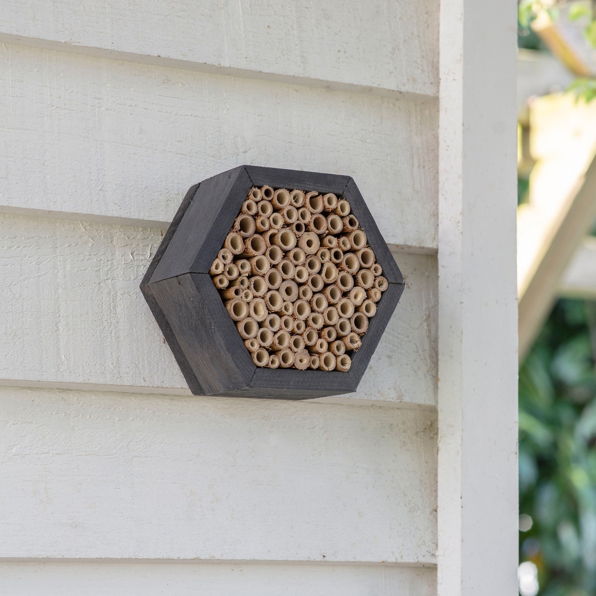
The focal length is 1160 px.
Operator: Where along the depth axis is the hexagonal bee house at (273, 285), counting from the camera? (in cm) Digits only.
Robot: 98.1
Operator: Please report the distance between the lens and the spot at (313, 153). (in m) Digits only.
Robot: 1.126
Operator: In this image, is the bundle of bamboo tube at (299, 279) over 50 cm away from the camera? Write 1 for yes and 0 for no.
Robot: 1
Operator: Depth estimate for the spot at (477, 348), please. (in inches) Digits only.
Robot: 44.0
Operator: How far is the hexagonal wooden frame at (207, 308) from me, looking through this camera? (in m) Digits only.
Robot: 0.954
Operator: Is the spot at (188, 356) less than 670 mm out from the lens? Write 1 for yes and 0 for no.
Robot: 0
